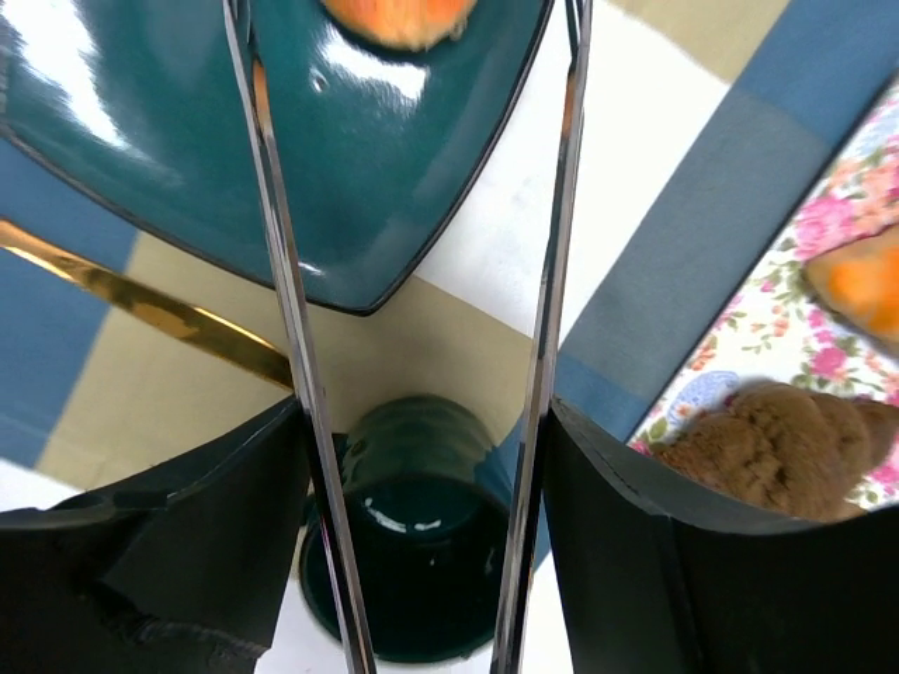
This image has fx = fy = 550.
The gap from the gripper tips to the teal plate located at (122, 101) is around 17.4 centimetres.
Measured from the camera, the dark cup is 27.7 centimetres away.
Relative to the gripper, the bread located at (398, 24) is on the left.
